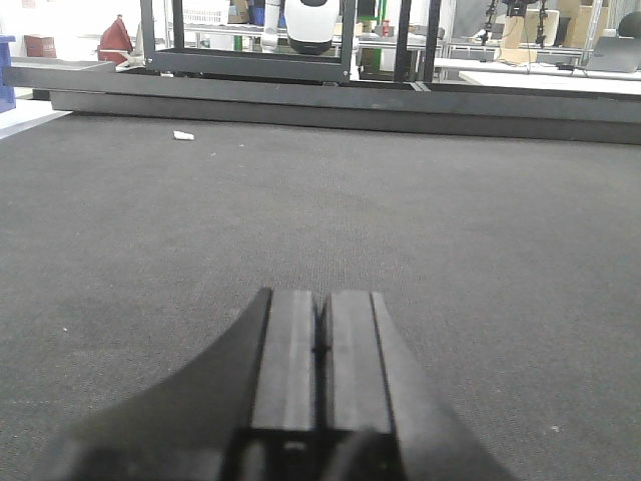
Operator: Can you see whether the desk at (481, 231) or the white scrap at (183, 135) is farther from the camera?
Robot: It would be the white scrap.
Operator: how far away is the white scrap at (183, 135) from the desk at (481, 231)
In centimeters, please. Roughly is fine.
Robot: About 51 cm.
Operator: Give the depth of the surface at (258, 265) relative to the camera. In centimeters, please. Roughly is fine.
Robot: Maybe 44 cm.
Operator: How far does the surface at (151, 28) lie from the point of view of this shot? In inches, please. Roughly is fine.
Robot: The surface at (151, 28) sits about 62 in away.
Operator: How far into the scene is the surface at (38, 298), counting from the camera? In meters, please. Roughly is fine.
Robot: About 0.37 m.
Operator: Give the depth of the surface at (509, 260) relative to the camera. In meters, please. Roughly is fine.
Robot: Maybe 0.48 m.
